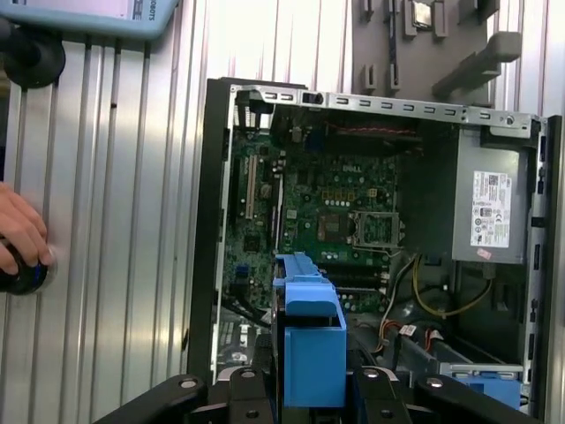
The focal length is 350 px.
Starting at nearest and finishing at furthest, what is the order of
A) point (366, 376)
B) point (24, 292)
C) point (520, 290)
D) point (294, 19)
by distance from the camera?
point (366, 376), point (520, 290), point (24, 292), point (294, 19)

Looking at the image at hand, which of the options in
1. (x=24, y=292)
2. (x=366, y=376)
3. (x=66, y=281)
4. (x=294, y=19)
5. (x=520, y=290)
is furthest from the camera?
(x=294, y=19)

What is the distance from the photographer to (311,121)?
0.410 m

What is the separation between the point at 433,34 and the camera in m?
0.515

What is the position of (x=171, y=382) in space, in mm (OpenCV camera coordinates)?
(-33, 51, 106)

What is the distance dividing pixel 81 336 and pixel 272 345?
45.5 centimetres

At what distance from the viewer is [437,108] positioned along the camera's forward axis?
13.54 inches

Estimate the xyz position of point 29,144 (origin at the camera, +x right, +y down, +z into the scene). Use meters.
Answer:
(-0.346, -0.099, 0.478)

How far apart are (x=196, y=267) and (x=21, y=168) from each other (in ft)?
1.114

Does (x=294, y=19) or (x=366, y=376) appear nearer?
(x=366, y=376)

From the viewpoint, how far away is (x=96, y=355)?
483mm

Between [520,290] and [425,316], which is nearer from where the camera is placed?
[520,290]

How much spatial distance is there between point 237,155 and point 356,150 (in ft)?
0.527

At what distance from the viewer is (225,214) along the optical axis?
0.328 meters

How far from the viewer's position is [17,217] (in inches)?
16.65

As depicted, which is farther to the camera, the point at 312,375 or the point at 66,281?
the point at 66,281

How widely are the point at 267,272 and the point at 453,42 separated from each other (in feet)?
1.440

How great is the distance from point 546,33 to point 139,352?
2.555ft

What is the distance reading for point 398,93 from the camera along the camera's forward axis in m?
0.512

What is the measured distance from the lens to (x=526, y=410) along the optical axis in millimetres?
356

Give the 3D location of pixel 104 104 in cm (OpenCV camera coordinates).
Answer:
(-24.7, -15.6, 48.8)

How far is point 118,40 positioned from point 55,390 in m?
0.495

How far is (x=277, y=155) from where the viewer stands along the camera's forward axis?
0.485 m
